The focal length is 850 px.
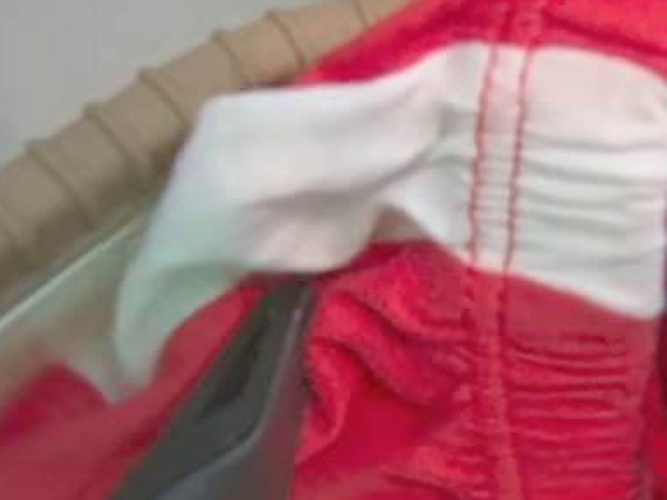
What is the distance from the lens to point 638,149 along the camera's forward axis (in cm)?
7.0

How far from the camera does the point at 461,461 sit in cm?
9.7

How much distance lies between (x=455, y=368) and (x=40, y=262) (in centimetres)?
4.2

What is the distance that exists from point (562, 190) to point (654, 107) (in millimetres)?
11

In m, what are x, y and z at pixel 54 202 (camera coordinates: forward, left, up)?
(0.082, 0.025, 0.004)

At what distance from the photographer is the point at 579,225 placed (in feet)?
0.24

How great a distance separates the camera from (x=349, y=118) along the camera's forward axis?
75 millimetres

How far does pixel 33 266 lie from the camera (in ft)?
0.28

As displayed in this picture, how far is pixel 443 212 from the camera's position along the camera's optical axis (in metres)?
0.08

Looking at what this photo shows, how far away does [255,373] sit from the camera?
0.285ft

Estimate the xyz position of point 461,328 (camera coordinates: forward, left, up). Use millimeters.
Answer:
(85, -13, -8)

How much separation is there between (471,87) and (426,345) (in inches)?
1.17

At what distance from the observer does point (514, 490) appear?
9.7 centimetres

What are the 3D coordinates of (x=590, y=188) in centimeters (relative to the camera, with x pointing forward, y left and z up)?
(7.2, -2.3, 0.6)

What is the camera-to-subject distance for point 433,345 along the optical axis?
0.09m
